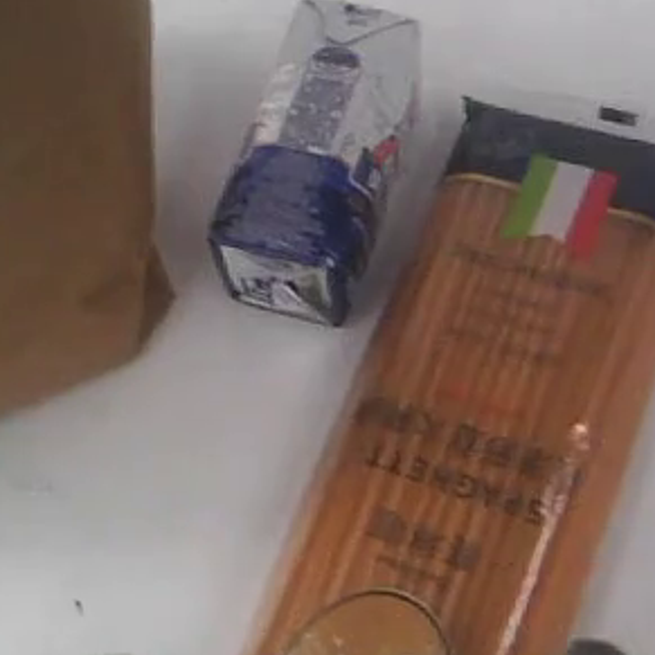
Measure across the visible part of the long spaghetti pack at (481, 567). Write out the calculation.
True span ≈ 8.5 cm
Opposite edges: (305, 503), (578, 602)
Span in the image = √((578 − 305)² + (602 − 503)²) = 290 px
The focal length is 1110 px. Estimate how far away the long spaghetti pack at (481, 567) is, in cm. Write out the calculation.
Distance = focal length × true span ÷ span in the image = 1110 × 8.5 ÷ 290 = 32.5 cm
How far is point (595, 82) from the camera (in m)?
0.41
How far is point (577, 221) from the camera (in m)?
0.36
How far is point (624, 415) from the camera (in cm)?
33.8
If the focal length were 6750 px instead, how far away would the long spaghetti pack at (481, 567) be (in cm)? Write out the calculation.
Distance = focal length × true span ÷ span in the image = 6750 × 8.5 ÷ 290 = 197.8 cm
